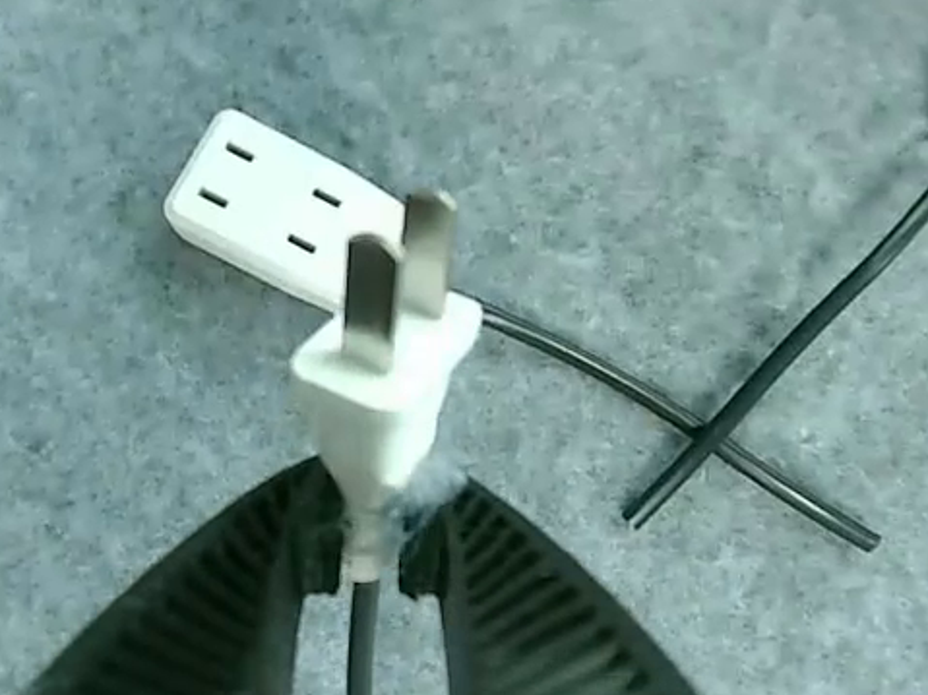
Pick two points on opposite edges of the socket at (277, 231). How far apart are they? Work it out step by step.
Physical size ≈ 3.1 cm
Opposite edges: (254, 275), (318, 154)
Apparent size = √((318 - 254)² + (275 - 154)²) = 137 px
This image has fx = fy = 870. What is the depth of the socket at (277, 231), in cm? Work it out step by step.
Depth = focal length · physical size / apparent size = 870 · 3.1 / 137 = 19.7 cm
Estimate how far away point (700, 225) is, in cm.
21.9
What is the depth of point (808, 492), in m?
0.21
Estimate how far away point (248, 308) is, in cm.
20.7
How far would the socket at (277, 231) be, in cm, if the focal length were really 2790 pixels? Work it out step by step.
Depth = focal length · physical size / apparent size = 2790 · 3.1 / 137 = 63.1 cm
